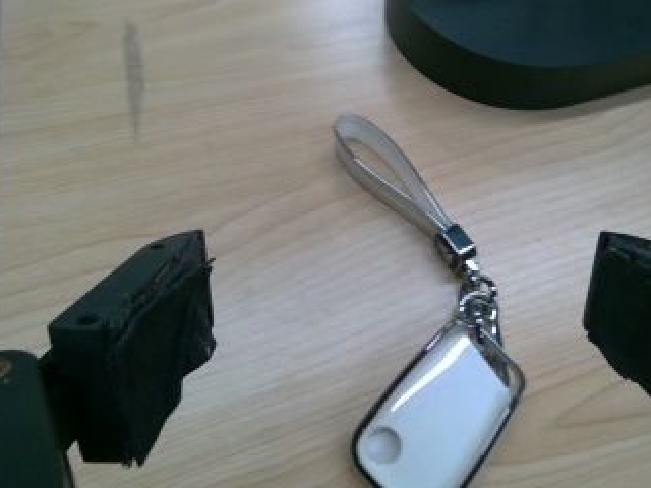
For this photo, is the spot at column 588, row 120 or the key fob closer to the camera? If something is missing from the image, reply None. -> the key fob
